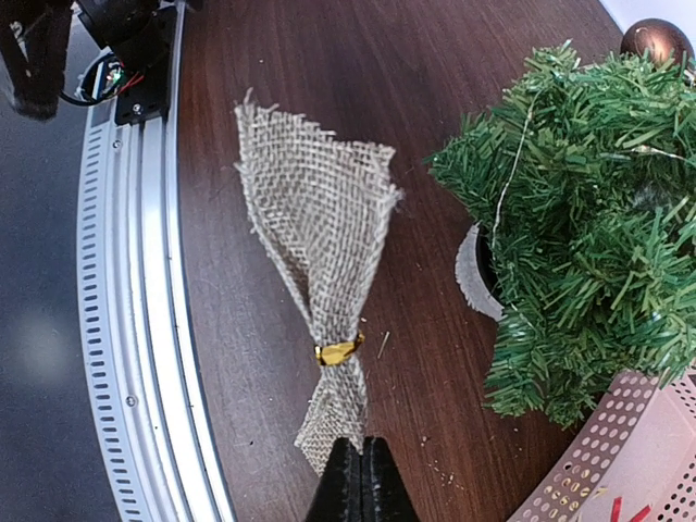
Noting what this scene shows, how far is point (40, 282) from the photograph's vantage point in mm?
308

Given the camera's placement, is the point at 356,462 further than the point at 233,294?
No

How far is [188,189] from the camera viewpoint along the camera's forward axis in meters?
0.34

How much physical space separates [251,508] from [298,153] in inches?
12.93

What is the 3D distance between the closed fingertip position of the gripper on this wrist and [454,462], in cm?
25.5

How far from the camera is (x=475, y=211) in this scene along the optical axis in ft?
0.66

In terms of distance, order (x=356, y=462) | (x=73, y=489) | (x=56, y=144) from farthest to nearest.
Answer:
(x=56, y=144), (x=73, y=489), (x=356, y=462)

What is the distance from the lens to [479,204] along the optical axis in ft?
0.64

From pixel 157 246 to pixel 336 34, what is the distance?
1.040ft

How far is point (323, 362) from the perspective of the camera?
8.4 cm

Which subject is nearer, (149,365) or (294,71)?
(149,365)

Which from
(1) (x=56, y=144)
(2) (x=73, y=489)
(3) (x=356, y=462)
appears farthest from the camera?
(1) (x=56, y=144)

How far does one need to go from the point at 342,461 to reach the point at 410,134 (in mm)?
338

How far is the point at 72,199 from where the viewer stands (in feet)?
1.08

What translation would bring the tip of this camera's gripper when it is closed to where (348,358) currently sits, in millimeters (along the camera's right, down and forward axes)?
(-3, -31, -9)

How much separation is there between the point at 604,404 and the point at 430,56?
430 millimetres

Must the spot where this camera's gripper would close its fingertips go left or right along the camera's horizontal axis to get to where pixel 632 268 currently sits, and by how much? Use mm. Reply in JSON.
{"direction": "right", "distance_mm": 96}

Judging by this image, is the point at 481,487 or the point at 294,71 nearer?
the point at 481,487

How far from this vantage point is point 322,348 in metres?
0.08

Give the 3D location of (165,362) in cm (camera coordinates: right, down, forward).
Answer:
(-17.3, 9.6, 30.1)

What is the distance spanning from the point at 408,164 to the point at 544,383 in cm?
24.8

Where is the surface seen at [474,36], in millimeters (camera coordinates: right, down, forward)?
(157, -288, 401)

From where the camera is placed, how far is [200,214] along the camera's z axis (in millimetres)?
333

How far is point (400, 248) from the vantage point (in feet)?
1.10

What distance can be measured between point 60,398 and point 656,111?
490 millimetres

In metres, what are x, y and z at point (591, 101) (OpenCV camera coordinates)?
(0.098, -0.065, 0.122)

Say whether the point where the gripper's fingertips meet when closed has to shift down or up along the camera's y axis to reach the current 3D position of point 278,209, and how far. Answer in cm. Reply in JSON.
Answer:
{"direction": "up", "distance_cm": 6.6}
